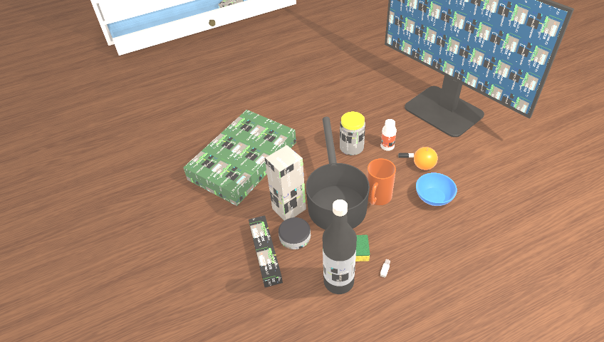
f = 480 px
| camera depth of the box at (286, 182) | 1.22 m |
| the bottle at (388, 135) observed depth | 1.45 m |
| camera-to-pixel (272, 187) distance | 1.28 m |
| depth of pixel (223, 78) | 1.80 m |
| Distance (the box at (286, 182), the bottle at (388, 135)) | 0.40 m |
| pixel (294, 144) depth value | 1.54 m |
| point-to-point distance pixel (251, 137)–pixel (275, 283) | 0.49 m |
| camera range to pixel (275, 283) | 1.20 m |
